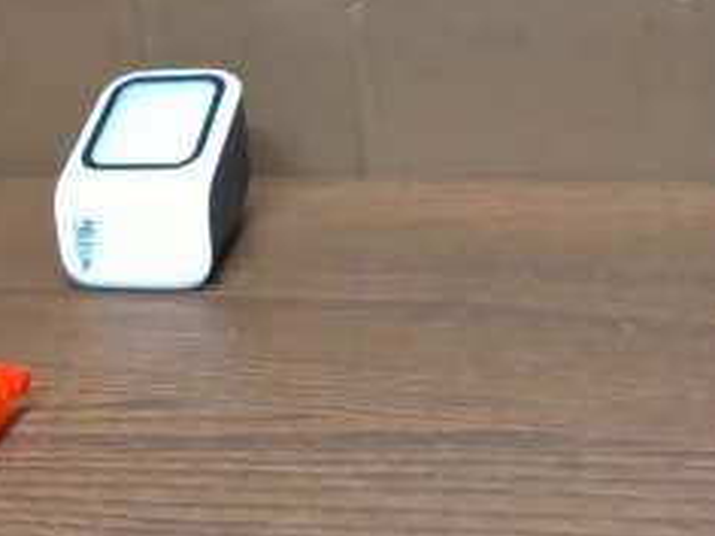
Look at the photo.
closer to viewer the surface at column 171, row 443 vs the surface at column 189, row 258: The surface at column 171, row 443.
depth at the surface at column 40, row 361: 490 millimeters.
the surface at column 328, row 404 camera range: 445 millimeters.
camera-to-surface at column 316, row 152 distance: 673 millimeters.
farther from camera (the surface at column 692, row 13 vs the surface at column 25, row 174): The surface at column 25, row 174.
